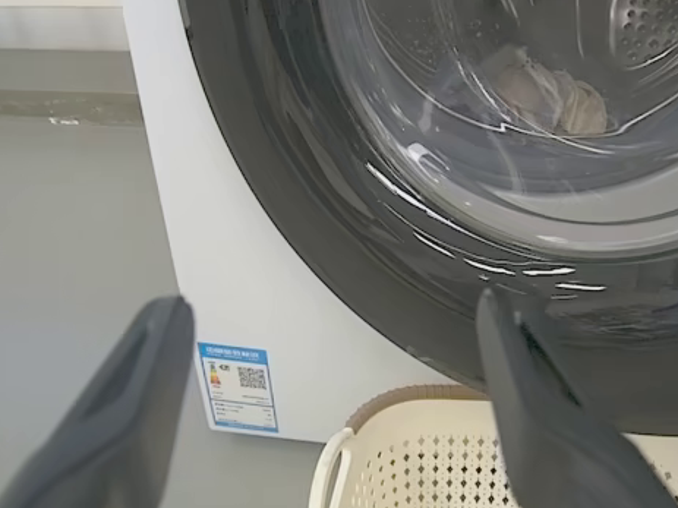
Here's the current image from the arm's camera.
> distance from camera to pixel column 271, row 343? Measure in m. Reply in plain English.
That's 0.612 metres.
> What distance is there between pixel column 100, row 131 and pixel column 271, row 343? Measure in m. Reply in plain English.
It's about 0.861 metres.
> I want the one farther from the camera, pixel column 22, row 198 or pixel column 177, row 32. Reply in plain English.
It's pixel column 22, row 198.
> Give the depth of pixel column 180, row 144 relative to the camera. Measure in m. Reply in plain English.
I'd estimate 0.513 metres.
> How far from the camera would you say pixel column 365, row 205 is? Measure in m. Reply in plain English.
Maybe 0.470 metres.
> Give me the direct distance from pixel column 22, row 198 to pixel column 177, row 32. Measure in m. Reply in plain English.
Roughly 0.778 metres.
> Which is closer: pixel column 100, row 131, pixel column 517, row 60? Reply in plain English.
Pixel column 517, row 60 sits closer.
